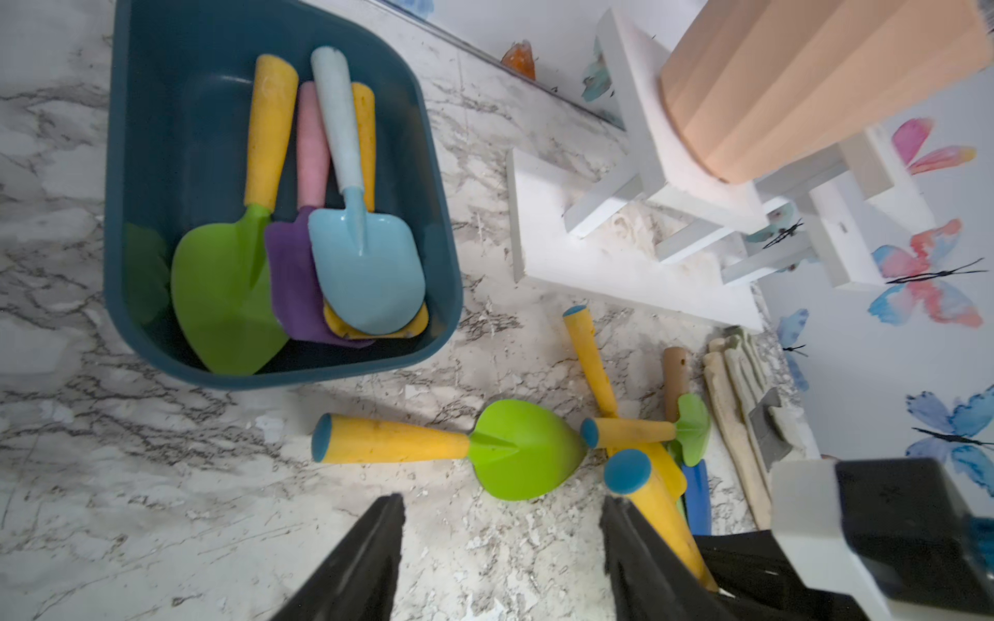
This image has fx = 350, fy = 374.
Horizontally, the gripper falls on this side of the pink handle at (312,143) in the photo: right
Looking at the yellow handle at (274,89) and the light blue shovel, the one lying farther from the gripper's fingertips is the yellow handle.
The way the light blue shovel must go, vertically in the frame, to land at the pink handle at (312,143) is up.
